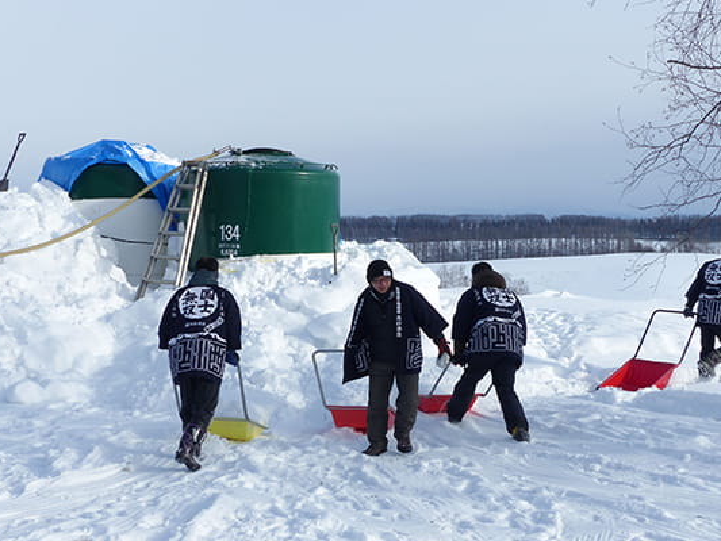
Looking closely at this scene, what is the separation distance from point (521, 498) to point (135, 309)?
6143 mm

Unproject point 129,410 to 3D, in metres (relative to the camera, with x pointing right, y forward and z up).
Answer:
(-2.35, 7.36, -1.42)

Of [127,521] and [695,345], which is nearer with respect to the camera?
[127,521]

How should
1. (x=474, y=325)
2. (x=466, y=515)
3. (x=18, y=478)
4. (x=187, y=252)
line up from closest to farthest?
(x=466, y=515)
(x=18, y=478)
(x=474, y=325)
(x=187, y=252)

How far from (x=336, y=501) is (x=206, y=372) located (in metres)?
1.54

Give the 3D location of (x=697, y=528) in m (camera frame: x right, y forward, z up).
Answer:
(1.85, 3.95, -1.42)

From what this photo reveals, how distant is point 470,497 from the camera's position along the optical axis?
15.1ft

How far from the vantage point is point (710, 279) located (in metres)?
8.61

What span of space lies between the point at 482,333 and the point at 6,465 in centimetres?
384

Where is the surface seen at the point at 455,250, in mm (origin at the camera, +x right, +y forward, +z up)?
(10443, 79503, 2164)

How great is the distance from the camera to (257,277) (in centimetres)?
985

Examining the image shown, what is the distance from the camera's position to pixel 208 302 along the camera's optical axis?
5675 millimetres

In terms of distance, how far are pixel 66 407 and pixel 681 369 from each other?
7.08 meters

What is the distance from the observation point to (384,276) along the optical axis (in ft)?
18.4

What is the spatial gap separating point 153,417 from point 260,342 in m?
1.74

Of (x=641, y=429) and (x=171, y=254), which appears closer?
(x=641, y=429)

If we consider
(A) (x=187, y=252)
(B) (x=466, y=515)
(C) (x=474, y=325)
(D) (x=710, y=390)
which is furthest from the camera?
(A) (x=187, y=252)

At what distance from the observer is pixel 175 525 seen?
4185mm

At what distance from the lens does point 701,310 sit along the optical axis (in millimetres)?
8685

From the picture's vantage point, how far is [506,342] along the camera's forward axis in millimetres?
5951

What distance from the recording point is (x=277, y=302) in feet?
30.7

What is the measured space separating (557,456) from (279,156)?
7.11 meters
